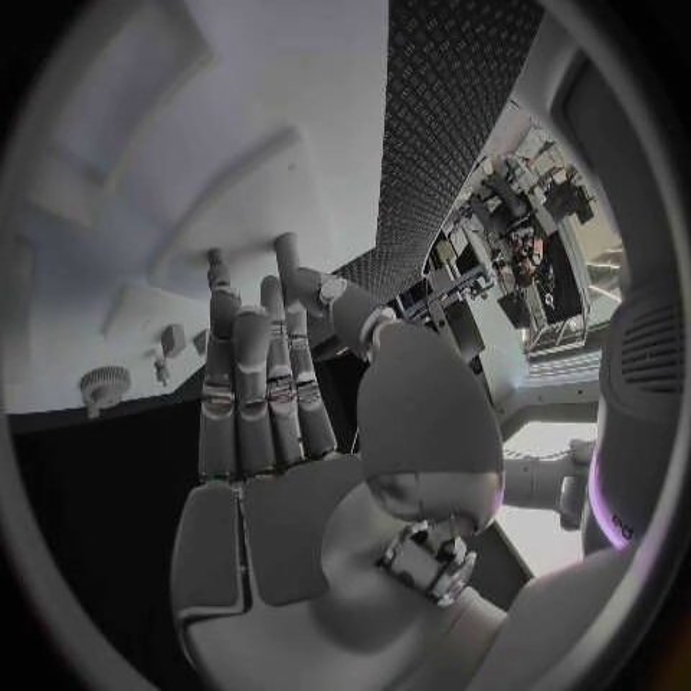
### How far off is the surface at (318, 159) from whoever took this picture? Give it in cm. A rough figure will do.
roughly 9 centimeters

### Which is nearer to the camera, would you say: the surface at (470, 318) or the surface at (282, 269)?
the surface at (282, 269)

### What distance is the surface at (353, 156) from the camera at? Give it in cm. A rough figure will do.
roughly 10 centimeters

